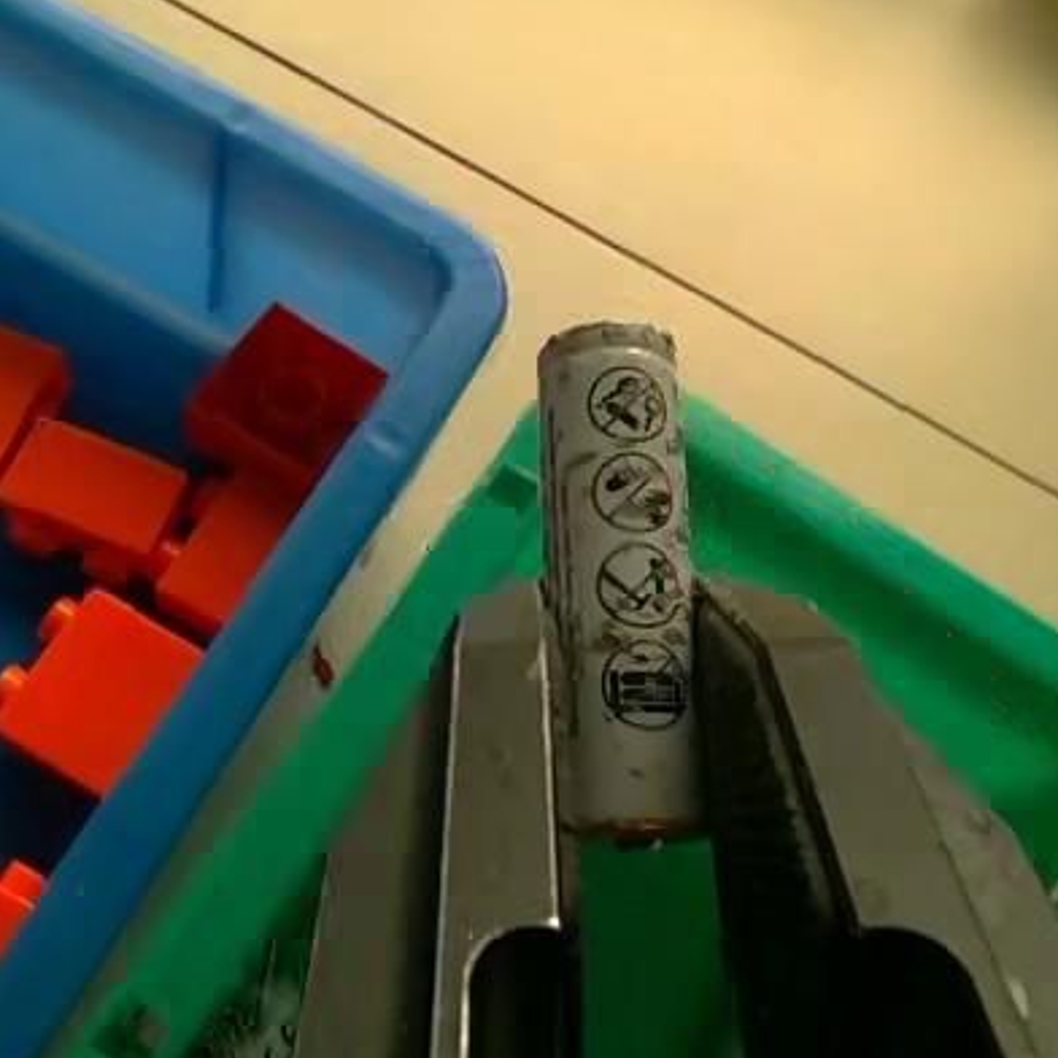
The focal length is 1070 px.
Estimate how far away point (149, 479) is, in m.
0.197
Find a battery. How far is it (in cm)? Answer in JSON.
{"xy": [619, 578], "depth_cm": 9.5}
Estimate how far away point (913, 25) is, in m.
0.359
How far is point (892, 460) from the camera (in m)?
0.272
